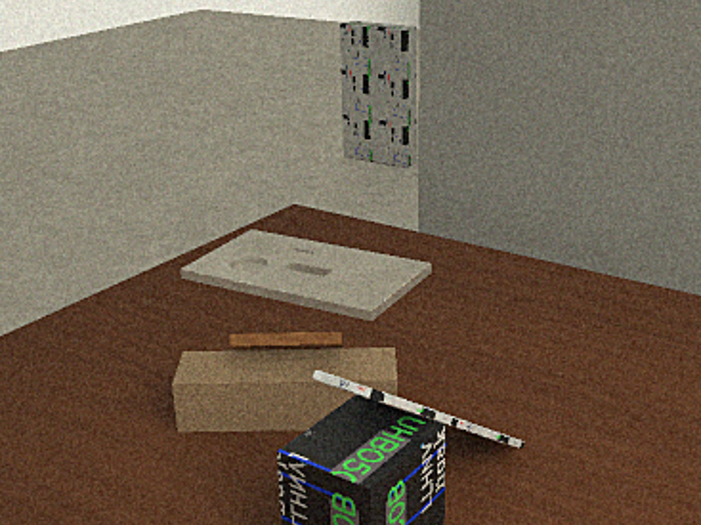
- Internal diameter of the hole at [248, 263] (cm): 3.0
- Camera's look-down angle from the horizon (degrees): 23
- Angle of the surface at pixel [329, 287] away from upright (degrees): 89
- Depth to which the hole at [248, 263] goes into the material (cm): 0.5
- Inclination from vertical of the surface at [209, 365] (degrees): 90
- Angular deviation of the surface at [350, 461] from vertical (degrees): 90
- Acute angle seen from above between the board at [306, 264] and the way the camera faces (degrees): 60
